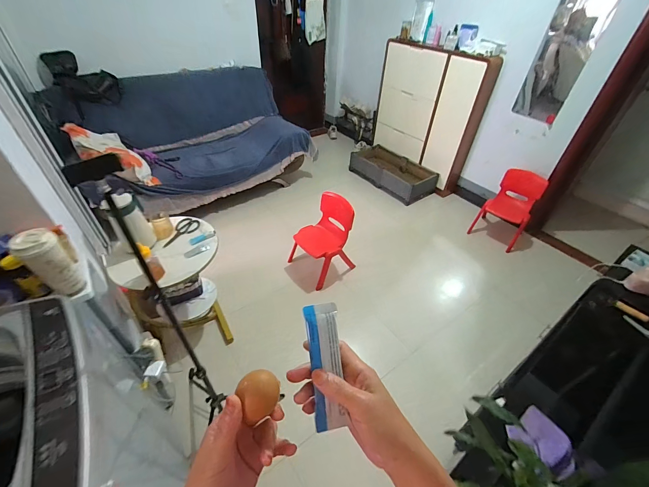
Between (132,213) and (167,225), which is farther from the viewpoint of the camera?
(167,225)

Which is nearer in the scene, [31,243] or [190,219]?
[31,243]

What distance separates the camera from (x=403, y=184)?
8.397 ft

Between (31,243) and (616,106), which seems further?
(616,106)

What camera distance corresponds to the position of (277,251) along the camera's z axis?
89.83 inches

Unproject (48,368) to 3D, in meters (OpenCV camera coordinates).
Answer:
(-0.567, 0.256, 0.612)

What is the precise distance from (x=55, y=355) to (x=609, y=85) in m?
2.87

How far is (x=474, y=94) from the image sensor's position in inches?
90.88

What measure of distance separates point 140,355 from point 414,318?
147.8cm

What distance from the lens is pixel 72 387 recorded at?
606 millimetres

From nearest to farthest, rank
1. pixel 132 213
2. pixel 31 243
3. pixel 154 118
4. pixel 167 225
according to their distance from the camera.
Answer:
pixel 31 243
pixel 132 213
pixel 167 225
pixel 154 118

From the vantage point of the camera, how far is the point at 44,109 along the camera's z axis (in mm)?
1865

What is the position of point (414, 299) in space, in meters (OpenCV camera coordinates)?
(0.594, 0.368, 1.958)

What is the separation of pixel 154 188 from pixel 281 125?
1.10 metres

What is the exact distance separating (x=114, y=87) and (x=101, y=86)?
0.250ft

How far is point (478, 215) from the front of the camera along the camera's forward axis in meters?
2.60

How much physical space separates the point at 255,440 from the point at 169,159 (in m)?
2.40

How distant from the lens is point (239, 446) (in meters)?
0.31

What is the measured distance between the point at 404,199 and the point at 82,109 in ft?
8.00

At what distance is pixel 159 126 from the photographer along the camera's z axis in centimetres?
233.6

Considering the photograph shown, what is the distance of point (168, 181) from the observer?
84.93 inches

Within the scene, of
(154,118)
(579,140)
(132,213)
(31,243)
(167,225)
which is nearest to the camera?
(31,243)

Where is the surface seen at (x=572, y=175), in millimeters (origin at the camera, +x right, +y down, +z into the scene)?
(1838, -504, 2204)
